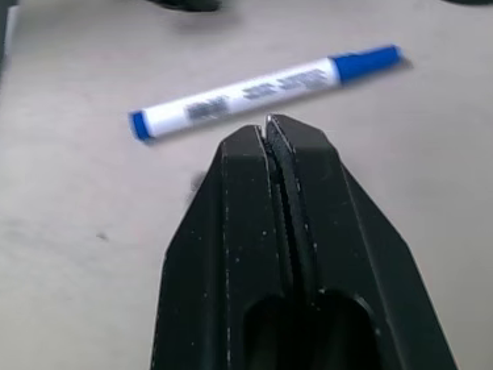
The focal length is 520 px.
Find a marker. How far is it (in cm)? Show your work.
Pixel: (334, 71)
Edges: (131, 128), (400, 53)
Size in pixels = √((400 − 131)² + (128 − 53)²) = 279 px
True size ≈ 12.5 cm
Depth = focal length × true size / size in pixels = 520 × 12.5 / 279 = 23.3 cm
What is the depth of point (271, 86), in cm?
23.2
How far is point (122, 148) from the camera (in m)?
0.24
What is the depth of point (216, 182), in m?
0.07
